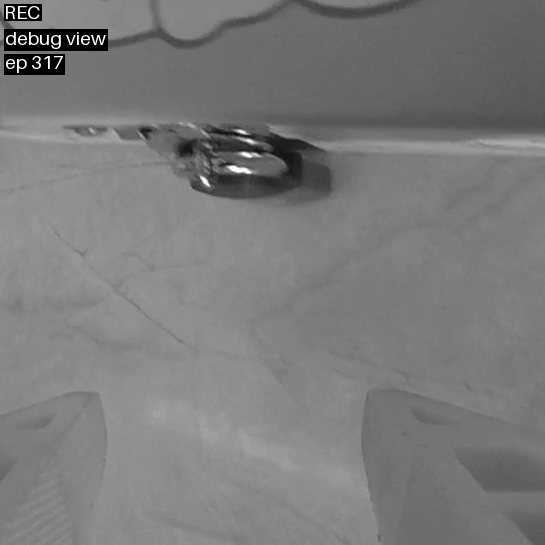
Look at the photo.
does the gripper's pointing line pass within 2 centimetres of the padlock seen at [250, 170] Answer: No
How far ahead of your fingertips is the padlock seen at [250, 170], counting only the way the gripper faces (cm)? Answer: About 2.7 centimetres
